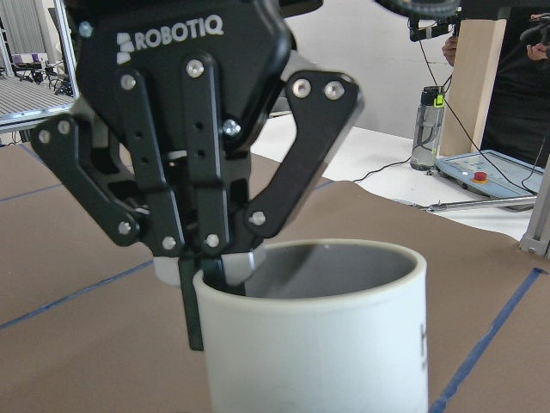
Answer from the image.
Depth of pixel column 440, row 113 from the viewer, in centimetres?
About 108.6 centimetres from the camera.

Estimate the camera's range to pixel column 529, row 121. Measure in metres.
1.365 metres from the camera.

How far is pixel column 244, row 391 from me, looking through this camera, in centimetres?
That's 13.9 centimetres.

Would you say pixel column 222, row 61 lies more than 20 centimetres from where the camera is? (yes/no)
No.

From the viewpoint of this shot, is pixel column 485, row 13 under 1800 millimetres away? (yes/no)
Yes.

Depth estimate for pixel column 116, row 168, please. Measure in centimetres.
Maybe 17.5 centimetres.

